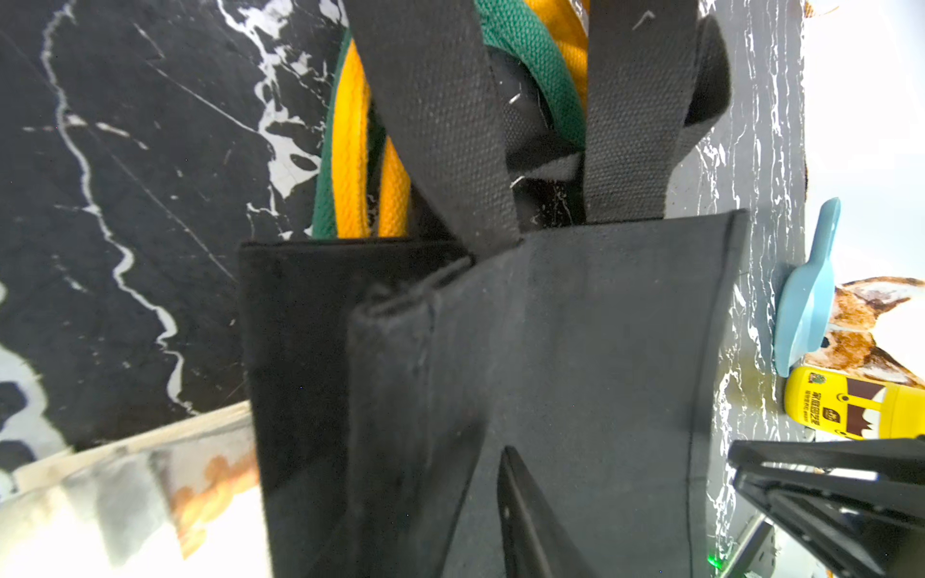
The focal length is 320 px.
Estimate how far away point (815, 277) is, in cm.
39.0
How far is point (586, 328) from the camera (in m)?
0.14
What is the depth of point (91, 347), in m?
0.10
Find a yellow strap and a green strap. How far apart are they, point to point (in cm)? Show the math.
Yellow strap: pixel (354, 147), depth ≈ 10.8 cm
Green strap: pixel (323, 217), depth ≈ 11.8 cm
Difference across the image ≈ 2.5 cm
Depth difference = 11.8 − 10.8 = 1.0 cm
Distance = √(difference across the image² + depth difference²) = √(2.5² + 1.0²) = 2.7 cm
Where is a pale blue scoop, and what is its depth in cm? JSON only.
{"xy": [804, 308], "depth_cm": 38.1}
